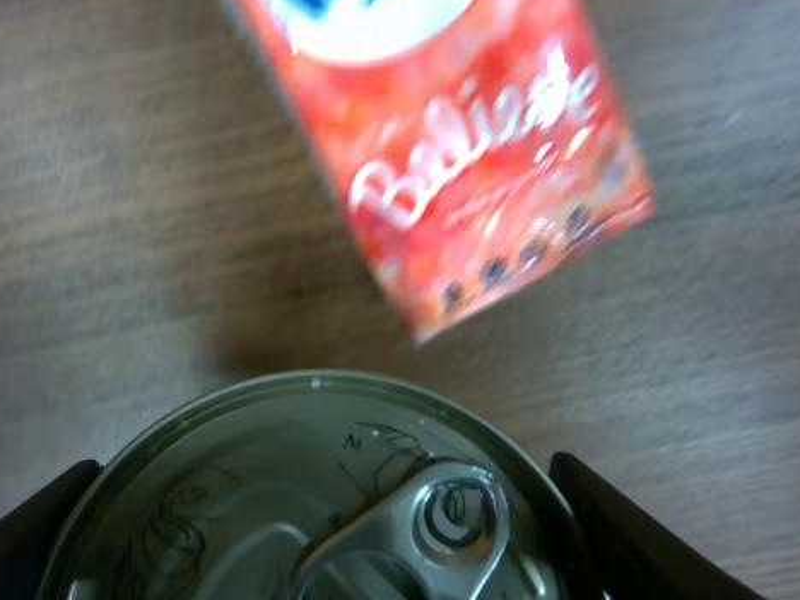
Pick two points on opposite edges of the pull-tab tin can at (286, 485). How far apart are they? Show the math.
True size ≈ 6.4 cm
Opposite edges: (94, 485), (551, 485)
Size in pixels = 551 − 94 = 457 px
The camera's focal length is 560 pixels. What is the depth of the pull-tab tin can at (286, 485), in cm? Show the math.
Depth = focal length × true size ÷ size in pixels = 560 × 6.4 ÷ 457 = 7.8 cm
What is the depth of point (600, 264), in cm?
13.1
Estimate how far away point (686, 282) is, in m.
0.135
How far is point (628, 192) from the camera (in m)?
0.095
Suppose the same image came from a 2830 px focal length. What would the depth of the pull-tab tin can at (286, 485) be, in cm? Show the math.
Depth = focal length × true size ÷ size in pixels = 2830 × 6.4 ÷ 457 = 39.6 cm
